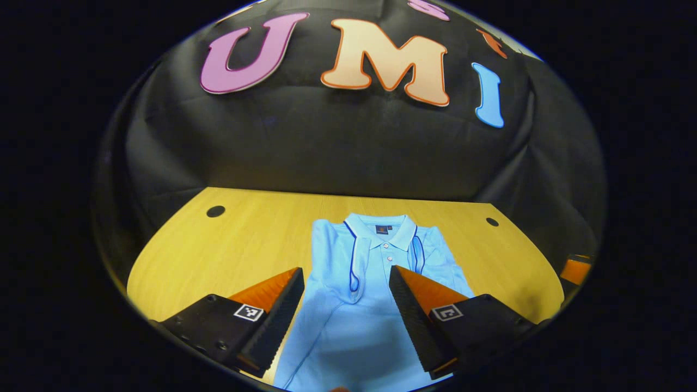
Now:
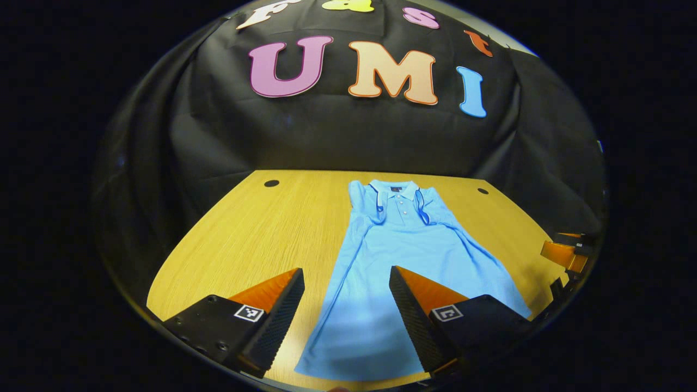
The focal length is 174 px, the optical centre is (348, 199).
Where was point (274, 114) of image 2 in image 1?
[221, 116]
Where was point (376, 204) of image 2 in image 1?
[351, 264]
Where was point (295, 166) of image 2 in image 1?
[250, 186]
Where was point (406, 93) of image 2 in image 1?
[407, 87]
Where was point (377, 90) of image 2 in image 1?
[364, 80]
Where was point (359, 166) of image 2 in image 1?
[334, 188]
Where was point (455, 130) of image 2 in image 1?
[467, 143]
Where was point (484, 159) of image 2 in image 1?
[492, 179]
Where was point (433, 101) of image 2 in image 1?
[444, 101]
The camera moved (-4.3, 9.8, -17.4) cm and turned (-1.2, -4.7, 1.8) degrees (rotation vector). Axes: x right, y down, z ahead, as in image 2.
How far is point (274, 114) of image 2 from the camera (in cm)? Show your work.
Match in image 1: (221, 116)
Lens distortion: too large to triangulate
Estimated depth: about 49.9 cm
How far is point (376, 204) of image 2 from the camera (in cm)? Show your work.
Match in image 1: (351, 264)
Lens distortion: too large to triangulate
Estimated depth: about 42.9 cm
